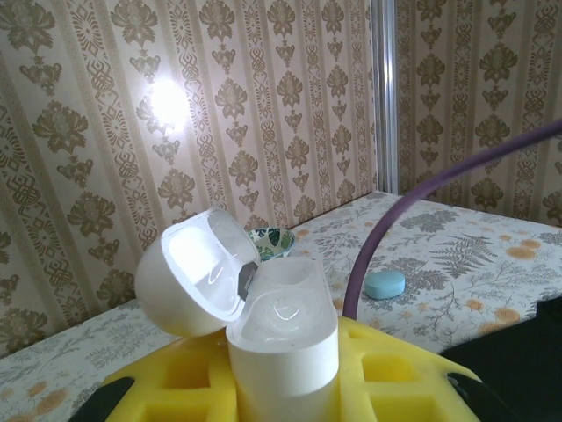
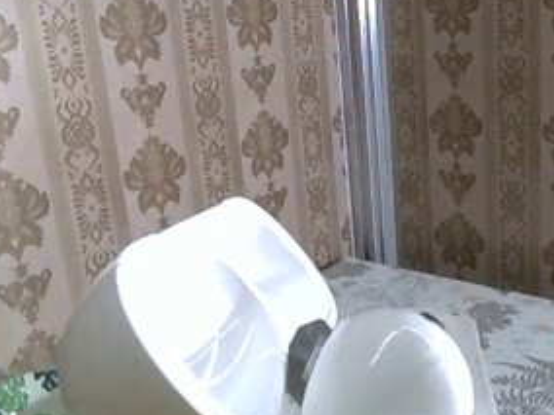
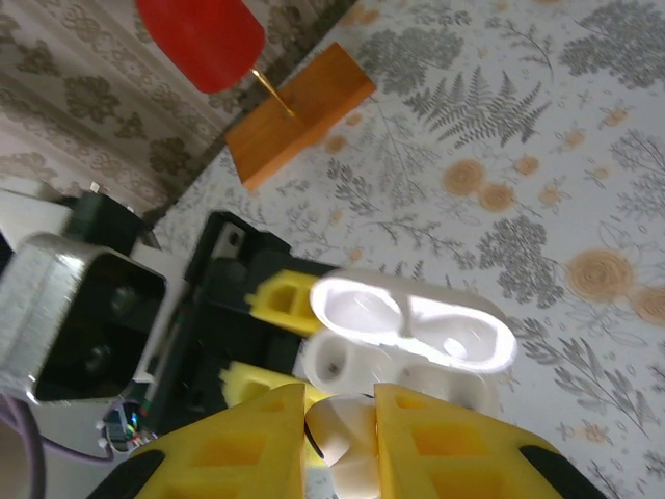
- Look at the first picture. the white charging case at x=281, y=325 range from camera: 6.2 cm.
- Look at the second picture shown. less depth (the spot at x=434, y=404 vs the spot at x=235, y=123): The spot at x=434, y=404.
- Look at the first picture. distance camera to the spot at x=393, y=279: 49.8 cm.
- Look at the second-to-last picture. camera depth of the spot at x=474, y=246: 85.9 cm.
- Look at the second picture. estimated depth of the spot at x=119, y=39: 68.5 cm.
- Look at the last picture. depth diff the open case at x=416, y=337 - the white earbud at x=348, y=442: 3.7 cm.
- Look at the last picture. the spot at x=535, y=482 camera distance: 5.4 cm.
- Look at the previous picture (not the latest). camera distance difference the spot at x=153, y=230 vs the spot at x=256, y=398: 66.8 cm.
